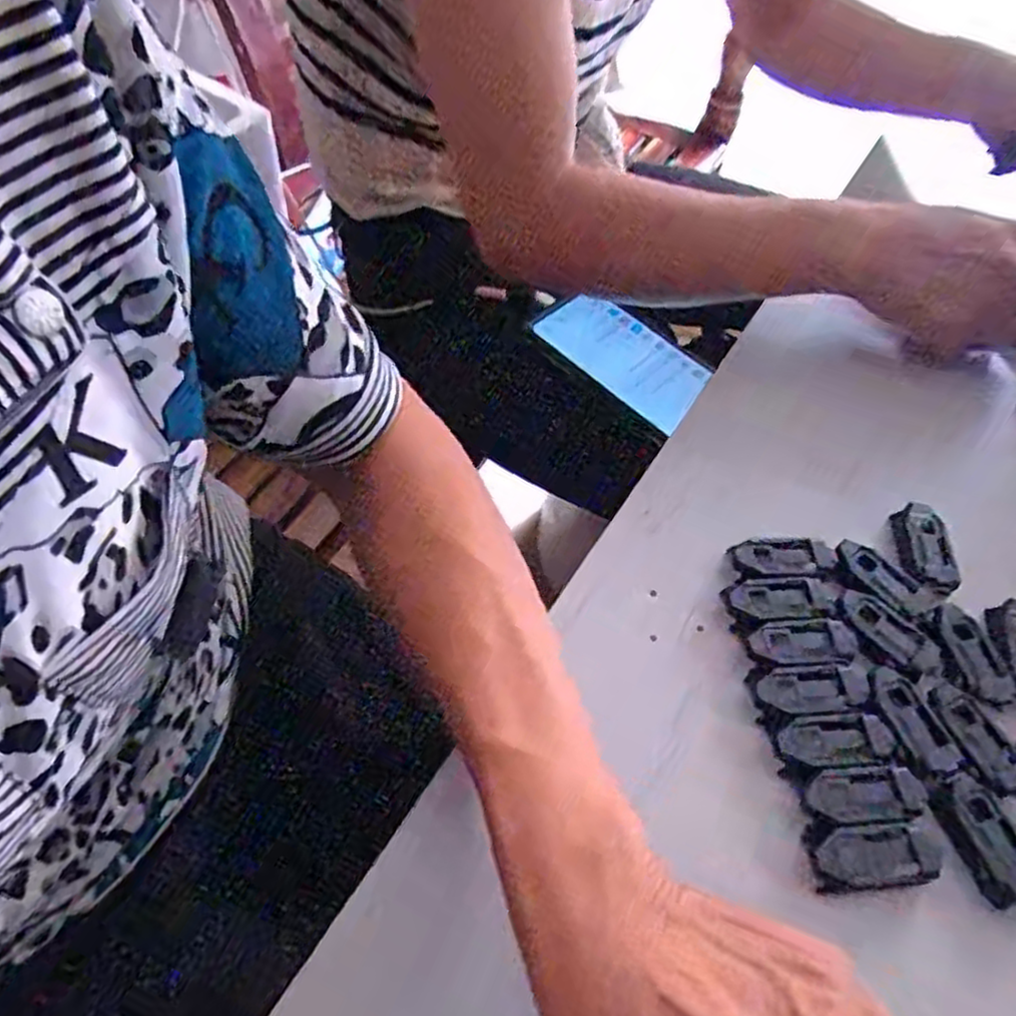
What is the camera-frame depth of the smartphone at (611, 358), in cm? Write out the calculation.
Edges: (549, 310), (689, 409)
Actual size parallel to the image plane ≈ 13.1 cm
Apparent size = √((689 - 549)² + (409 - 310)²) = 171 px
Focal length ≈ 740 px
Distance from the camera = focal length × actual size / apparent size = 740 × 13.1 / 171 = 56.7 cm
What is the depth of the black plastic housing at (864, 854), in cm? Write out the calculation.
Edges: (807, 857), (942, 857)
Actual size parallel to the image plane ≈ 5.2 cm
Apparent size = 942 - 807 = 135 px
Distance from the camera = focal length × actual size / apparent size = 740 × 5.2 / 135 = 28.5 cm
